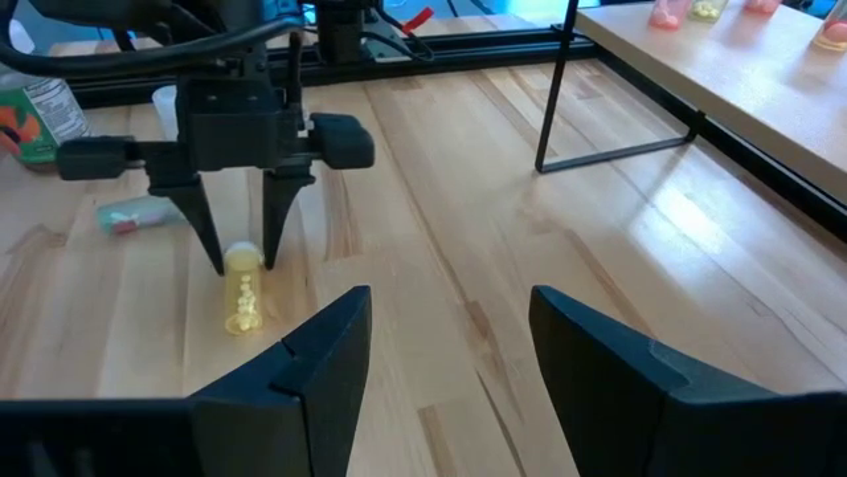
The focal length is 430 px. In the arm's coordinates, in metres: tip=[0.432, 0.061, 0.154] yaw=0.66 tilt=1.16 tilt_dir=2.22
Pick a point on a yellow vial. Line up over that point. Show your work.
Yellow vial: pixel (242, 257)
Where the gripper would land: below the picture
Error right in the picture: about -0.133 m
Error up in the picture: about 0.141 m
Picture right, in the arm's axes = (cos(yaw), sin(yaw)) = (cos(0.66), sin(0.66)) = (0.790, 0.613)
Picture up, in the arm's axes = (-sin(yaw), cos(yaw)) = (-0.613, 0.790)
Move = error right * picture right + error up * picture up = -0.133 * (0.790, 0.613) + 0.141 * (-0.613, 0.790) = (-0.192, 0.030) m
Goal = tip + move = (0.432, 0.061) + (-0.192, 0.030) = (0.240, 0.091) m
Length of the move = sqrt((-0.192)^2 + 0.030^2) = 0.194 m
Already lined up (within 0.02 m)? 0.194 >= 0.02, so no
